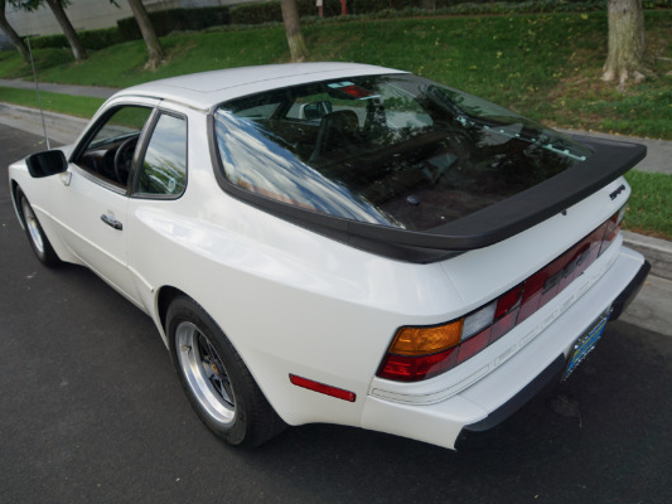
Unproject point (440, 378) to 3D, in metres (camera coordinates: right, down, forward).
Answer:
(0.36, 0.43, 1.82)

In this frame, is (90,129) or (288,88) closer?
(288,88)

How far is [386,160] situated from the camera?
231 cm

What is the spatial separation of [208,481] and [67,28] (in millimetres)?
25055

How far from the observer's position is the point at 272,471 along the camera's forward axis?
2421mm

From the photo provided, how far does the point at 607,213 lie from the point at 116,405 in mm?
2661

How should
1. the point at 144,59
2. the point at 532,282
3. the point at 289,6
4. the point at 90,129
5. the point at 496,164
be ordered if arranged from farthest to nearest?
the point at 144,59 → the point at 289,6 → the point at 90,129 → the point at 496,164 → the point at 532,282

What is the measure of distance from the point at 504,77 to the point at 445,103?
270 inches

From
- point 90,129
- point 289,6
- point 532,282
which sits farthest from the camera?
point 289,6

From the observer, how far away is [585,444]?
2417 millimetres

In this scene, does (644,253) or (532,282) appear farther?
(644,253)

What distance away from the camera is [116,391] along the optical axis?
306 cm

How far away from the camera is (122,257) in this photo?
2935 millimetres

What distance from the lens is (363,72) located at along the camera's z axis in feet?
9.95

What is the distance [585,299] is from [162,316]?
204 centimetres

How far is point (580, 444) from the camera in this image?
2420 mm

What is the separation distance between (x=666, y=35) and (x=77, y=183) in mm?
9216

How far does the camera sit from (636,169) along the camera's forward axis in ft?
18.1

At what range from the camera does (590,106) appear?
24.7 ft

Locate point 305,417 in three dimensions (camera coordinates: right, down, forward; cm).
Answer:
(-12, 66, 213)

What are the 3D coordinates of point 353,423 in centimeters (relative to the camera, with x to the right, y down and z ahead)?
(7, 64, 201)

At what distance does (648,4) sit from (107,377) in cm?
1143

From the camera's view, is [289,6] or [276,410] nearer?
[276,410]
